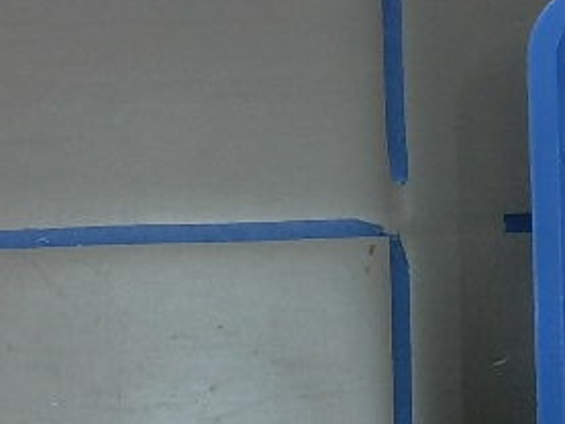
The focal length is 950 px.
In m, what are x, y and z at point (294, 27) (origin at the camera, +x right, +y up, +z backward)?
(0.007, 0.097, -0.503)

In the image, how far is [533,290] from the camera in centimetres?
49.1

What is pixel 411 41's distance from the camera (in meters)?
0.496

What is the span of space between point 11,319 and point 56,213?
6.2cm

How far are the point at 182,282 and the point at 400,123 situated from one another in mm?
143

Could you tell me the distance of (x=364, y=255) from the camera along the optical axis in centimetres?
50.1

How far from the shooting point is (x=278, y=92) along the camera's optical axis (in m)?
0.504

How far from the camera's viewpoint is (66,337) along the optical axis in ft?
1.707

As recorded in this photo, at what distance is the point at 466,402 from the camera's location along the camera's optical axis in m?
0.496

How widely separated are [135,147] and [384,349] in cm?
17.0

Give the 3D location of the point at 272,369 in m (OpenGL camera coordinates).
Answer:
(-0.005, -0.085, -0.508)

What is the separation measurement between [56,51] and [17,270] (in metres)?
0.117

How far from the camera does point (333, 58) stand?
501mm

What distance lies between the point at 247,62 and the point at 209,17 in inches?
1.22

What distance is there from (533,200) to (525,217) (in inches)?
1.32

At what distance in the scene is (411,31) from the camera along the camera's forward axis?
0.496 meters

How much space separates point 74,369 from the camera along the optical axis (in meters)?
0.520

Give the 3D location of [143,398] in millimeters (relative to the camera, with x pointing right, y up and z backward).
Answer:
(-73, -100, -516)
